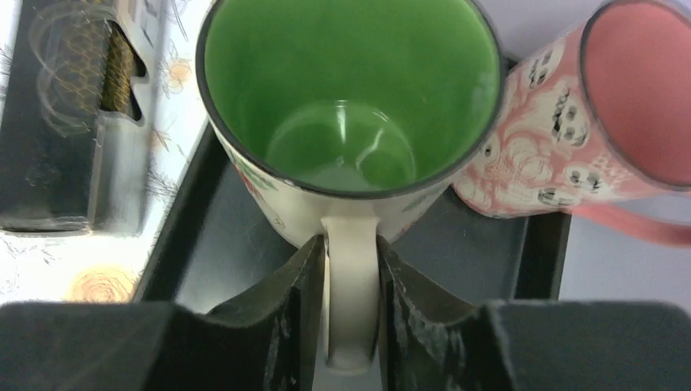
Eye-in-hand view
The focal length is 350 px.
Q: If a cloth were dragged sideways across the view toward the left, which would be the final one it met, the pink mug @ (586, 147) or the handle @ (351, 273)?
A: the handle
Q: Moving the center of a region of interest from the pink mug @ (586, 147) over to the handle @ (351, 273), is the horizontal move to the left or right?
A: left
Q: Cutting away the image from the top down, is the handle @ (351, 273) gone before the pink mug @ (586, 147)?
A: no
Q: Sweeping your gaze up the frame from its lower edge, which would you notice first, the pink mug @ (586, 147) or the handle @ (351, 273)?
A: the handle
